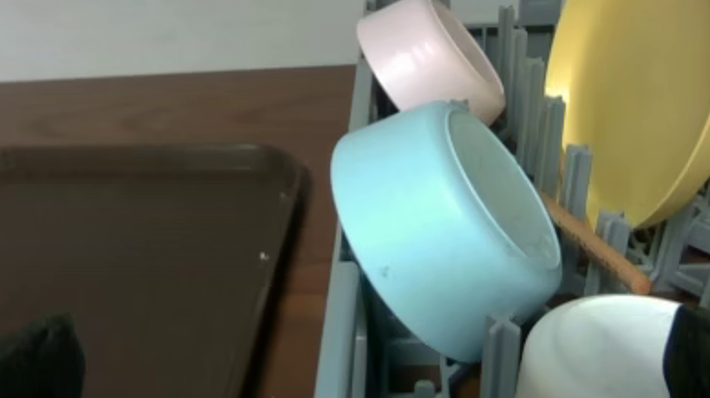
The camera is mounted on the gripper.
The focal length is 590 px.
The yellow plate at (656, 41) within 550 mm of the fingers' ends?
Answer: yes
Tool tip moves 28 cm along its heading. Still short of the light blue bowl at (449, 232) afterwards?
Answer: no
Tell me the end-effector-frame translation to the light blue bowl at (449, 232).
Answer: right by 3.2 cm, then down by 5.0 cm, then forward by 11.5 cm
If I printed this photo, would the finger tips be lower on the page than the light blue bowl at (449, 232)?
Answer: yes
